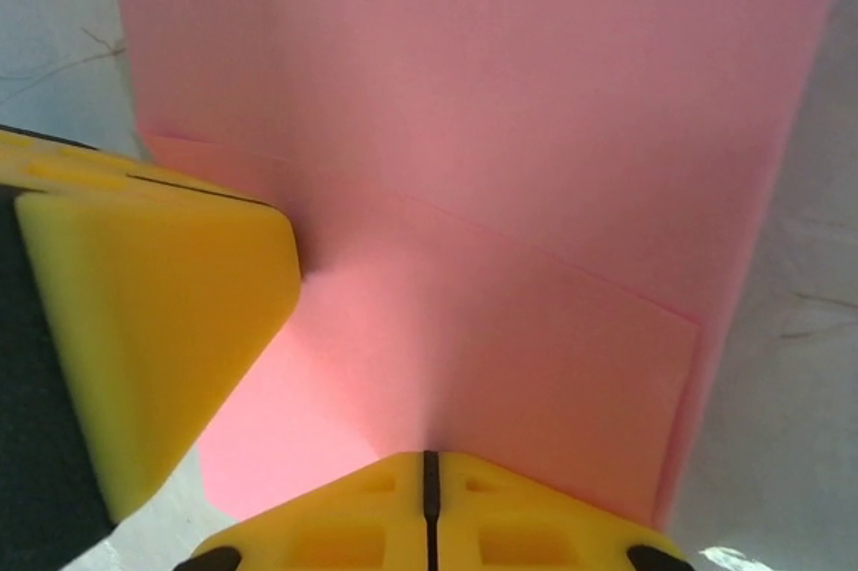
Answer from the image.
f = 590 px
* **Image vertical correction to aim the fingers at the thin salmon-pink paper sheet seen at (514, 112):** up
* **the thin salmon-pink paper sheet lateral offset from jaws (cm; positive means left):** -0.9
